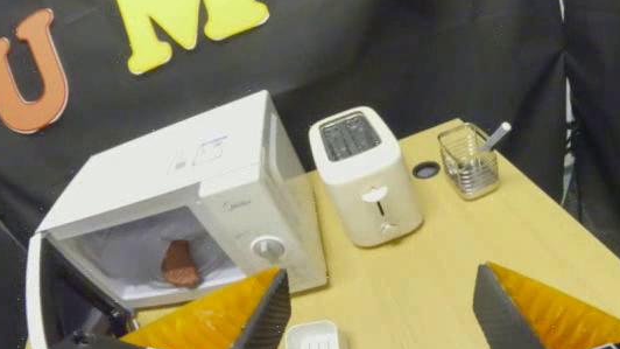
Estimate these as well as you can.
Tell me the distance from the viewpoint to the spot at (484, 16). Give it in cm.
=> About 77.4 cm
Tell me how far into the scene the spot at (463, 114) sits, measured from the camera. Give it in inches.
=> About 36.2 in
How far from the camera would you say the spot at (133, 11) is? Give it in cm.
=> About 74.8 cm
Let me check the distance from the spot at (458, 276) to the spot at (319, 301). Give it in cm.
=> About 20.2 cm
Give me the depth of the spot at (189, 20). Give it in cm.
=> About 77.2 cm
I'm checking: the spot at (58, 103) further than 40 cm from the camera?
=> Yes
